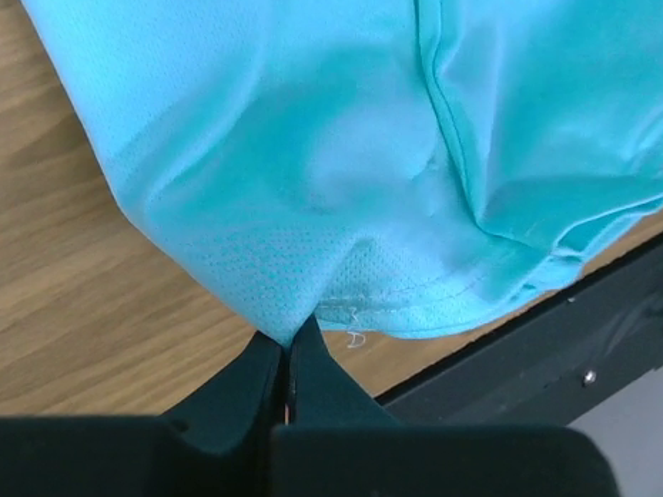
The plain bright turquoise cloth t-shirt at (425, 116) vs point (136, 60): is the first one nearer the camera? Return a boolean.
Answer: False
From where the camera sits, does point (566, 131) lie nearer than point (170, 400)? Return a boolean.
Answer: True
Guess how far point (261, 46) is from the lens. Measure in centimetres.
Answer: 16.2 centimeters
Which is at less depth: point (619, 191) or point (113, 36)?
Answer: Point (113, 36)
Work out how far point (83, 4) is from the camera's viewpoint. Measure in centimetres.
Answer: 13.6 centimeters
